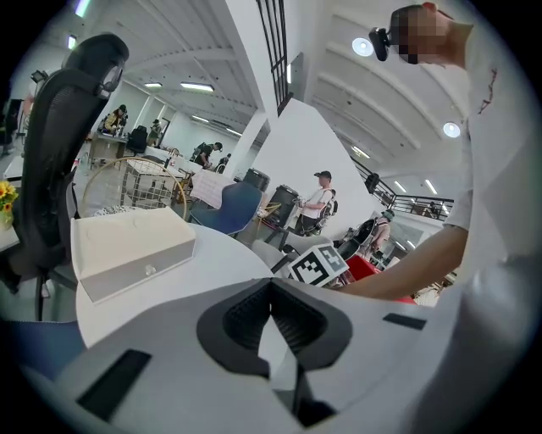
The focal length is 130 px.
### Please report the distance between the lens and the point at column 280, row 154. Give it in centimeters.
340.9 cm

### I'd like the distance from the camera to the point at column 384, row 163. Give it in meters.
5.079 m

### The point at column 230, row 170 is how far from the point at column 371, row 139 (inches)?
258.0 in

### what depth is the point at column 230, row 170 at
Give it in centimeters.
278.2 cm

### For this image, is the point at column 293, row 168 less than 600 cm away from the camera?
yes

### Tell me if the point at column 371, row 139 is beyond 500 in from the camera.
no

